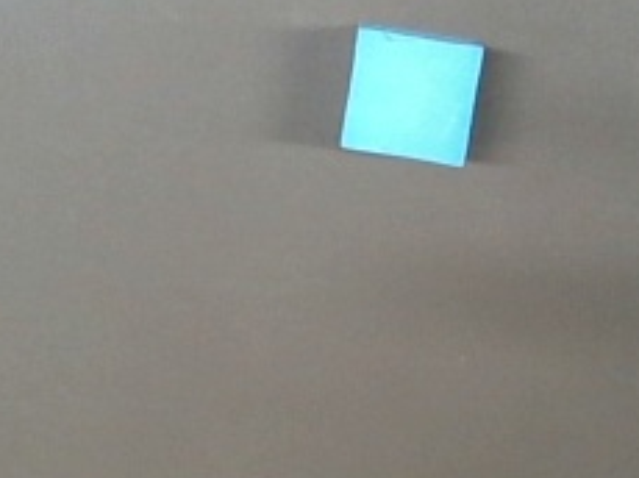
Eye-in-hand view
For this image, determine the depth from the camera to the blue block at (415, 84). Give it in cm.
roughly 51.8 centimeters
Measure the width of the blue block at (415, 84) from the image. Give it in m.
roughly 0.059 meters
